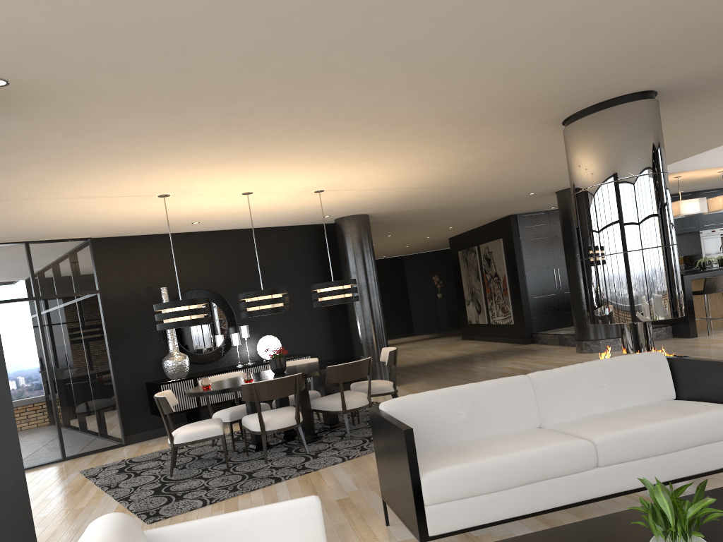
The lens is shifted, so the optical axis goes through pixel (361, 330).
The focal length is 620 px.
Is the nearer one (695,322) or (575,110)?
(575,110)

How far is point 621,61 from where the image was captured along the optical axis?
4.17 meters

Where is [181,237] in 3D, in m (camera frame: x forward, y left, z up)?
(8.70, 2.52, 1.30)

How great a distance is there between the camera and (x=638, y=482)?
334 cm

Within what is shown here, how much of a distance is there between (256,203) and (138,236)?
2031 millimetres

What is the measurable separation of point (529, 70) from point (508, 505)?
2.77 meters

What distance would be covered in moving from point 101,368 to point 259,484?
12.6 feet

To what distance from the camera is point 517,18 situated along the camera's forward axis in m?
3.24

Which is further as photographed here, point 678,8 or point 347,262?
point 347,262

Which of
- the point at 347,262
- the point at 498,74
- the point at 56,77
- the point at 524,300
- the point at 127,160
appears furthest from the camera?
the point at 524,300

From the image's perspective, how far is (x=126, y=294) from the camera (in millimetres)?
8254

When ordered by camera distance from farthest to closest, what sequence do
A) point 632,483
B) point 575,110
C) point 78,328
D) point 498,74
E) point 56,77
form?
point 78,328 > point 575,110 > point 498,74 > point 632,483 > point 56,77

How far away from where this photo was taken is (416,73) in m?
3.81

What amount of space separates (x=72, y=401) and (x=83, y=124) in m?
4.92

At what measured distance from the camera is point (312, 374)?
6336 millimetres

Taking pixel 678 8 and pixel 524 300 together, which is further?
pixel 524 300

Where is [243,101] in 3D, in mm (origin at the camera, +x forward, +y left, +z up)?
(3851, 726, 1418)

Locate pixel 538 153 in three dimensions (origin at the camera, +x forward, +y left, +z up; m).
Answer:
(6.90, -1.96, 1.96)

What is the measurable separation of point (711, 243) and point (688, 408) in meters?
12.1

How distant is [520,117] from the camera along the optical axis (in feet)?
17.2

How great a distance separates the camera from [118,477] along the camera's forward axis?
628cm

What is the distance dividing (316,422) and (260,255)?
2993 millimetres

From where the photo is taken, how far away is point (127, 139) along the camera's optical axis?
14.0ft
